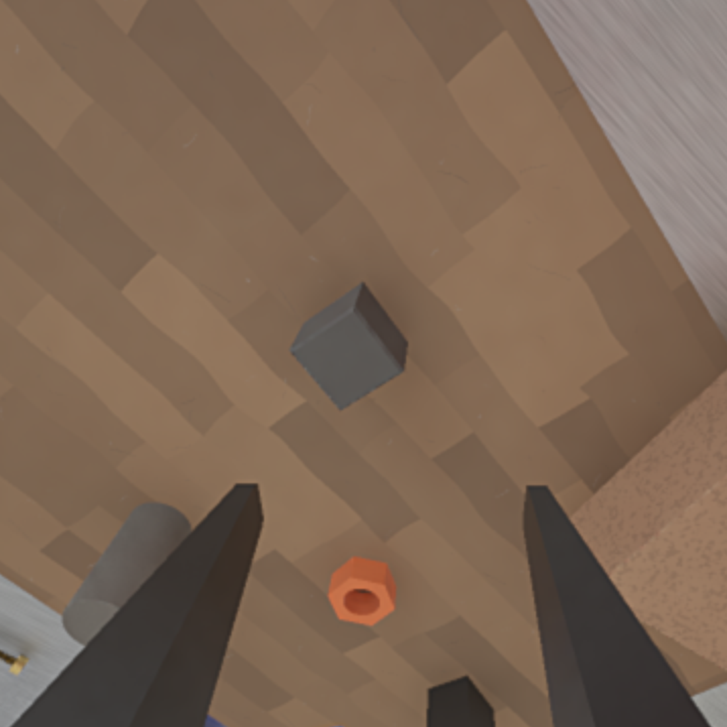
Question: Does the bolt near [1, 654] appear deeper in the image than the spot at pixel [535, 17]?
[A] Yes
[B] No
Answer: [A]

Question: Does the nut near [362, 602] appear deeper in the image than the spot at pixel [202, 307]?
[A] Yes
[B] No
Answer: [A]

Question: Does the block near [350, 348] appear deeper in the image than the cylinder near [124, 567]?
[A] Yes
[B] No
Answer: [B]

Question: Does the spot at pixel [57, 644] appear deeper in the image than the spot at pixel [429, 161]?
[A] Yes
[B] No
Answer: [A]

